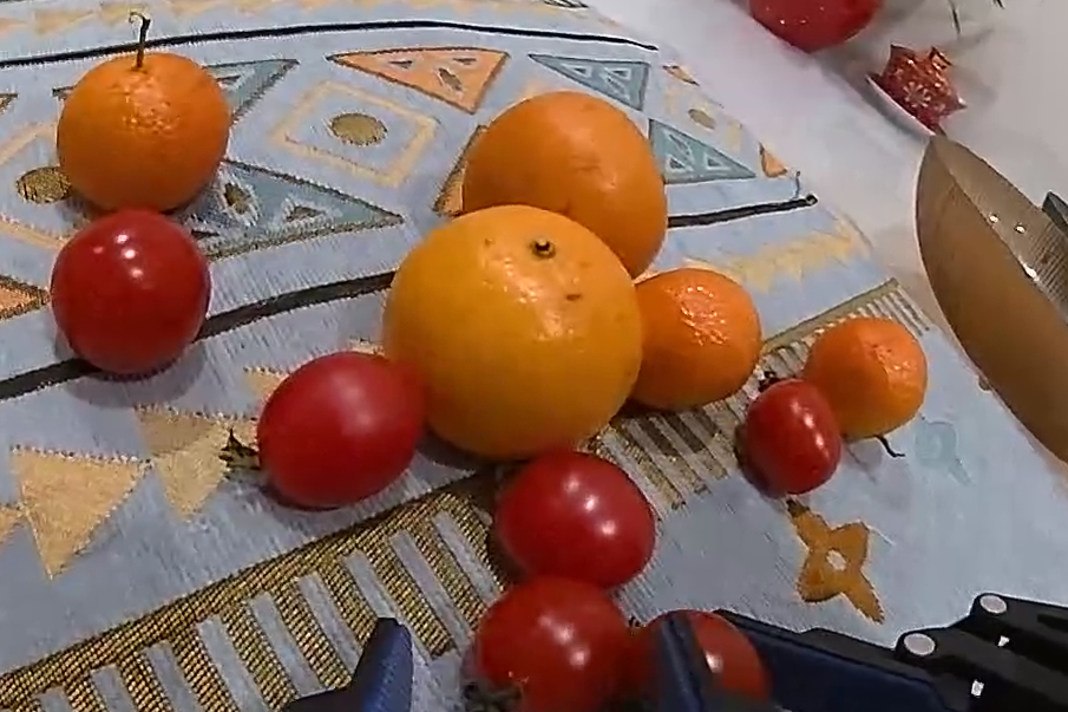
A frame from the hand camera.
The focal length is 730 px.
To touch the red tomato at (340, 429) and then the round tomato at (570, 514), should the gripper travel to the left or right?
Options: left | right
right
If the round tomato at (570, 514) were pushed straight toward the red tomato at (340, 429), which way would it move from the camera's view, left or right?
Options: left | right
left
